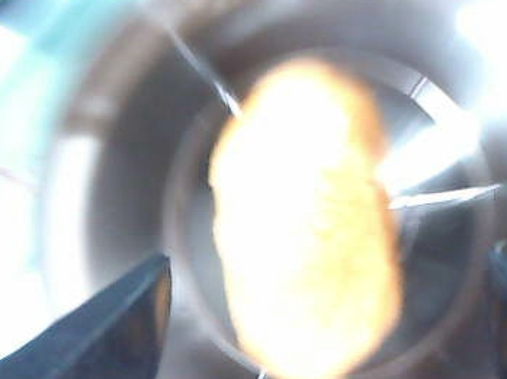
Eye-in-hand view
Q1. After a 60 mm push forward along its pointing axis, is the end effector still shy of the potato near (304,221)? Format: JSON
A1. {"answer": false}

